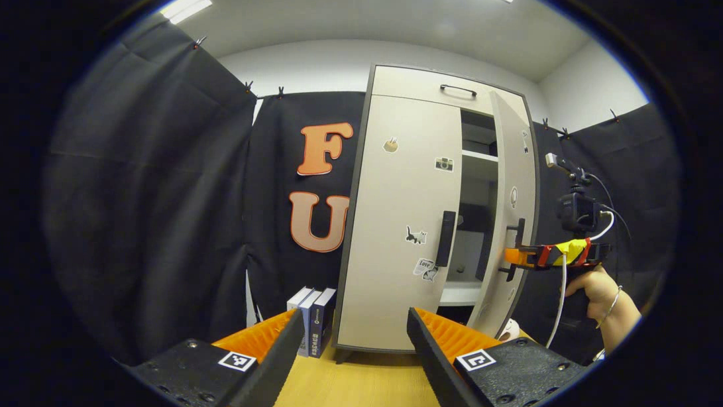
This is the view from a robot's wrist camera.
Input: distance the shoe cabinet at pixel 398,92 and pixel 529,220
A. 53.1 centimetres B. 30.7 centimetres
Output: A
Input: Identify whichever of the shoe cabinet at pixel 398,92 and pixel 529,220 lies farther from the camera.
A. the shoe cabinet at pixel 398,92 B. pixel 529,220
Output: A
Input: Camera distance of pixel 295,207?
A. 46.2 centimetres B. 100.6 centimetres C. 218.9 centimetres D. 476.4 centimetres
Output: B
Input: Depth ordering question: pixel 322,130 in front of pixel 270,71 relative to the camera?
A. No B. Yes
Output: B
Input: Depth to pixel 427,103, please.
A. 51.2 centimetres B. 109.5 centimetres
Output: A
Input: Please report the distance between the lens and pixel 261,141.
A. 103.8 centimetres B. 70.3 centimetres
Output: A
Input: Tell me the distance between the camera and pixel 217,210.
A. 120.0 centimetres B. 81.1 centimetres
Output: B
Input: How far does pixel 427,103 sit from pixel 295,207?
A. 42.0 centimetres B. 78.5 centimetres
Output: B
